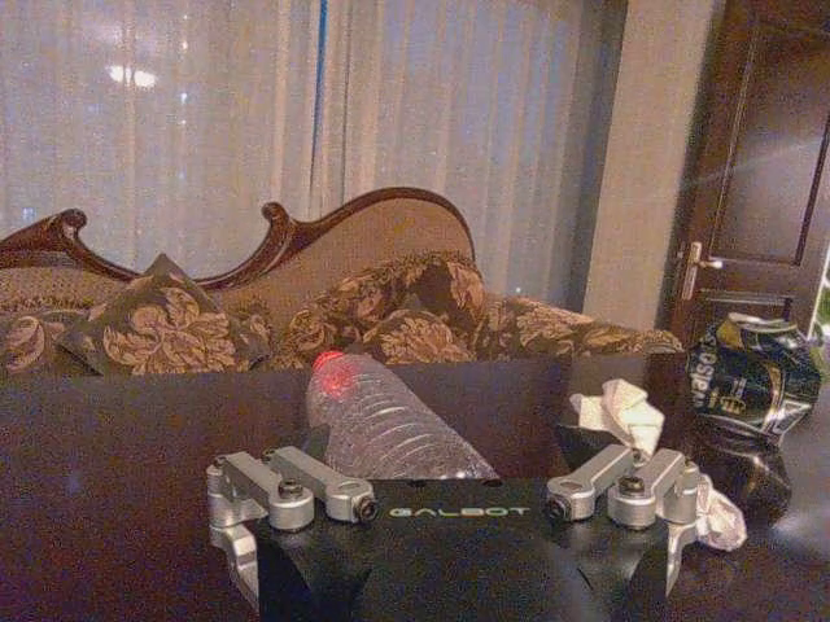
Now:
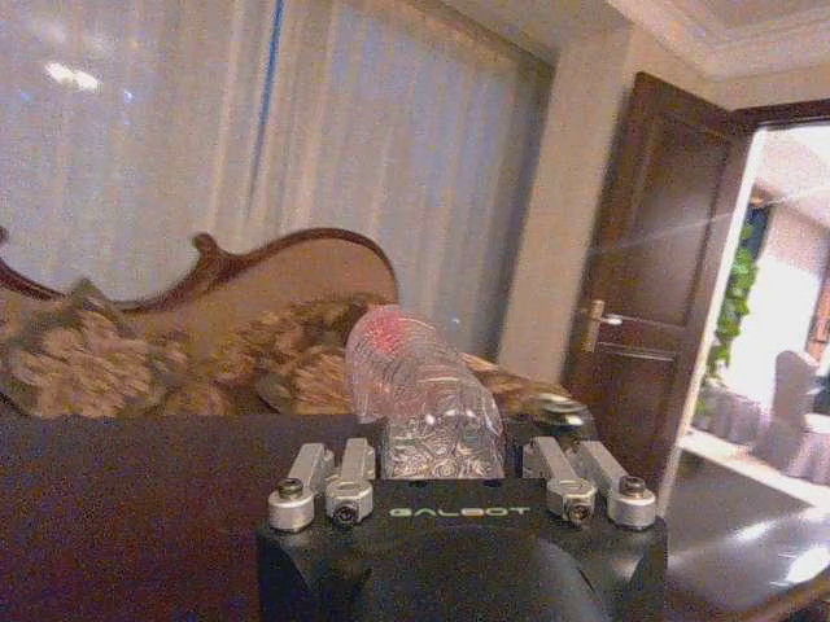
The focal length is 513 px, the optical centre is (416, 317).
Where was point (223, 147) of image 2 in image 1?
[282, 117]
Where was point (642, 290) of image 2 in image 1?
[747, 227]
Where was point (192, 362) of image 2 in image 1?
[273, 333]
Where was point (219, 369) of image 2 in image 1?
[300, 340]
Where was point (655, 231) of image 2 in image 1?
[762, 155]
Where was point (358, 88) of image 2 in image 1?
[413, 41]
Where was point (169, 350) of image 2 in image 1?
[249, 323]
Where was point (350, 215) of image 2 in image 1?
[415, 178]
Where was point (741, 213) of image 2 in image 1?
out of view
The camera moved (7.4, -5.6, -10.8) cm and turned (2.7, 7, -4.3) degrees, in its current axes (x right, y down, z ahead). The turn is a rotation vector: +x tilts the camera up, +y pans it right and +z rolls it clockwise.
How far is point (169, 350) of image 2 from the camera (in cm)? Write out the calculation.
Same point in image 1: (249, 323)
Lens distortion: small
Corrected for the turn = (249, 323) rotated by (-2.7, -7, 4.3) degrees = (175, 332)
Disparity in y = 332 - 350 = -18 px
Pixels from centre = 332 - 317 = 15 px
Depth = (focal length * move down - pixels from centre * move ahead) / disparity = (513 * (-5.6) - 15 * (-10.8)) / (-18) = (-2872.8 - (-162)) / (-18) = -2710.8 / (-18) = 150.6 cm
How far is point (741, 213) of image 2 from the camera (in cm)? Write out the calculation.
Same point in image 1: out of view, so can't triangulate
Depth by eye ≈ 263.9 cm
